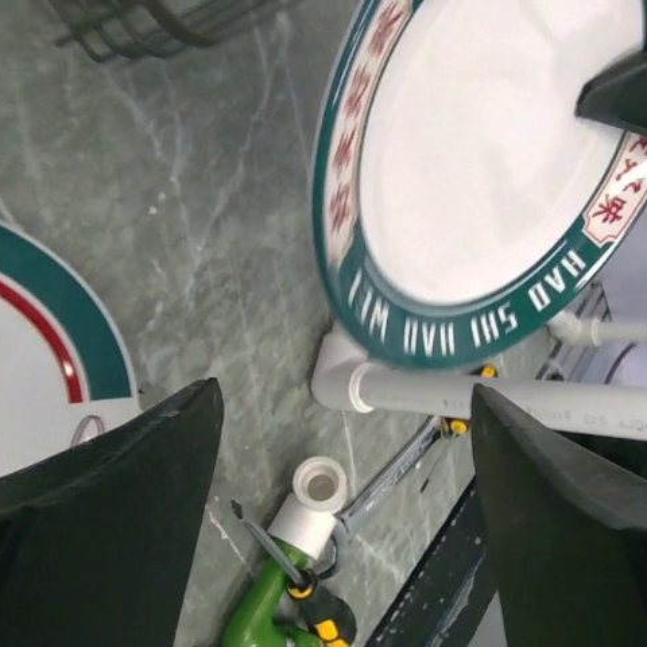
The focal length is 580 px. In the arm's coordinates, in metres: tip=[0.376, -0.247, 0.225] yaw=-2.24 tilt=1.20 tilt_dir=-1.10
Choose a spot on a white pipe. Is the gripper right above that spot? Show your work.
White pipe: pixel (301, 526)
Where the gripper would land: (65, 392)
Error right in the picture ≈ 0.146 m
Error up in the picture ≈ -0.082 m
Picture right, in the arm's axes = (cos(yaw), sin(yaw)) = (cos(-2.24), sin(-2.24)) = (-0.620, -0.784)
Picture up, in the arm's axes = (-sin(yaw), cos(yaw)) = (0.784, -0.620)
Move = error right · picture right + error up · picture up = 0.146 · (-0.620, -0.784) + (-0.082) · (0.784, -0.620) = (-0.155, -0.064) m
Target = tip + move = (0.376, -0.247) + (-0.155, -0.064) = (0.221, -0.311) m
Length of the move = √((-0.155)² + (-0.064)²) = 0.168 m
Lined up (within 0.02 m)? 0.168 ≥ 0.02, so no
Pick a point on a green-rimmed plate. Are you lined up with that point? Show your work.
Green-rimmed plate: pixel (479, 192)
Where the gripper would land: (65, 392)
Error right in the picture ≈ 0.093 m
Error up in the picture ≈ 0.084 m
Picture right, in the arm's axes = (cos(yaw), sin(yaw)) = (cos(-2.24), sin(-2.24)) = (-0.620, -0.784)
Picture up, in the arm's axes = (-sin(yaw), cos(yaw)) = (0.784, -0.620)
Move = error right · picture right + error up · picture up = 0.093 · (-0.620, -0.784) + 0.084 · (0.784, -0.620) = (0.008, -0.125) m
Target = tip + move = (0.376, -0.247) + (0.008, -0.125) = (0.384, -0.372) m
Length of the move = √(0.008² + (-0.125)²) = 0.125 m
Lined up (within 0.02 m)? 0.125 ≥ 0.02, so no
